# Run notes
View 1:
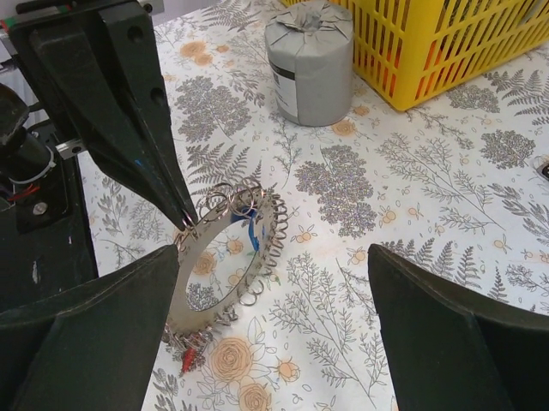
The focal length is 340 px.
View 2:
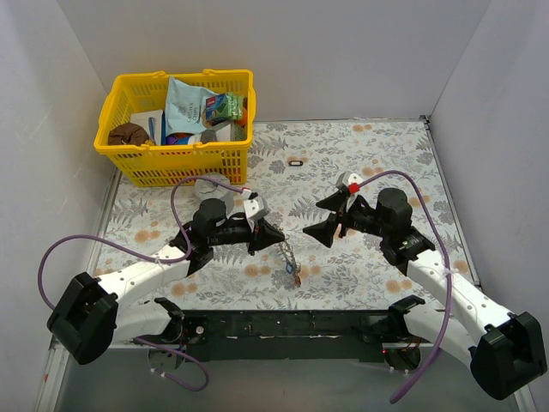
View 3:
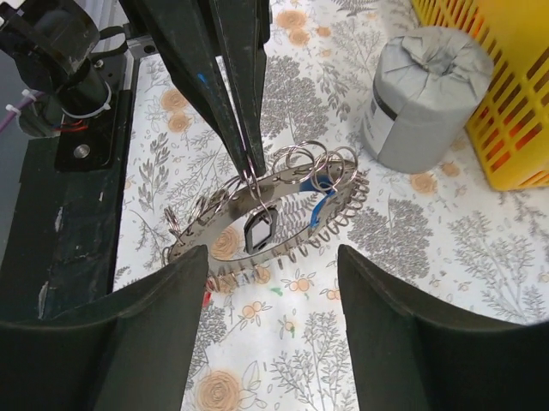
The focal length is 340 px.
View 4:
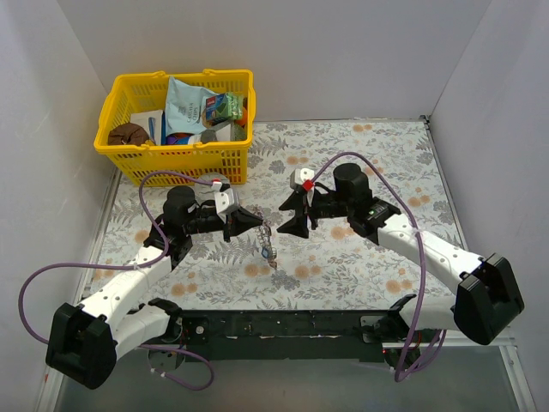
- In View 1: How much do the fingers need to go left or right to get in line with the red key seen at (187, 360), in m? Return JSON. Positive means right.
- {"right_m": -0.082}
